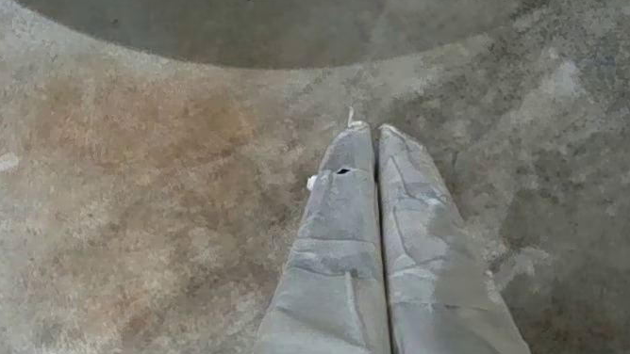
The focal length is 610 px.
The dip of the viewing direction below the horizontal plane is 81°.
